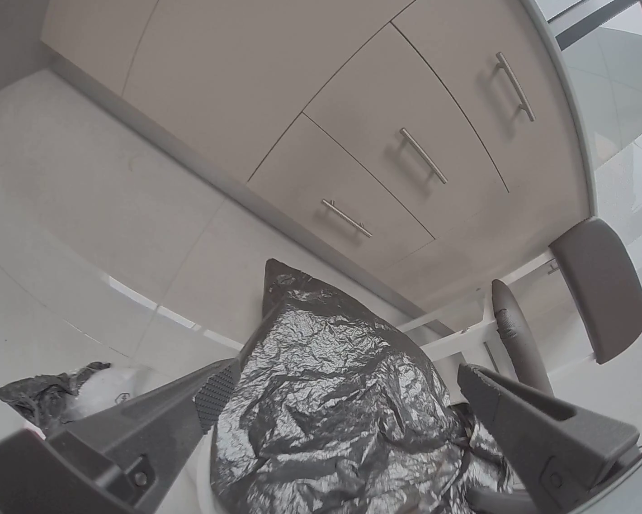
Question: The point at (305, 80) is how far from the point at (406, 119)? In metres, please.
Answer: approx. 0.198 meters

Question: how far away is the point at (305, 80) from the camera in this shot
In metres, please.
Answer: approx. 0.351 meters

Question: ok so the point at (134, 314) and the point at (315, 148), which one is further away from the camera in this shot
Answer: the point at (315, 148)

Question: what is distance of the point at (218, 274) to the camera
In metres, please.
Answer: approx. 0.504 meters

Question: From this vantage point, how far off is the point at (200, 180)? In metres, please.
Answer: approx. 0.586 meters

Question: What's the camera's distance to the point at (406, 119)? In metres, please.
Answer: approx. 0.375 meters

Question: What is the distance between the point at (218, 274) and the point at (187, 161), measured point to point? In metres, please.
Answer: approx. 0.323 meters

Question: Could you estimate how far the point at (187, 161) is from the camera? In metres, please.
Answer: approx. 0.558 meters

